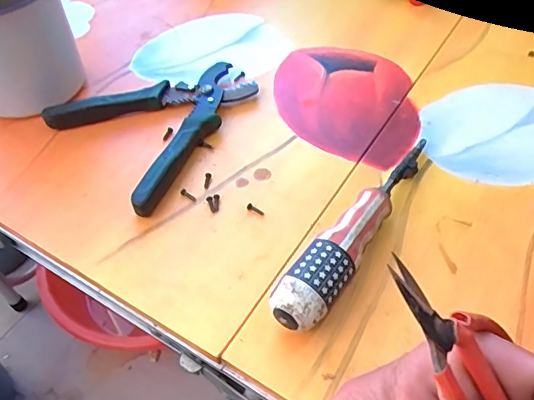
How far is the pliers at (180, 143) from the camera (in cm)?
39.4
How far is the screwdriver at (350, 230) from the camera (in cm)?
31.5
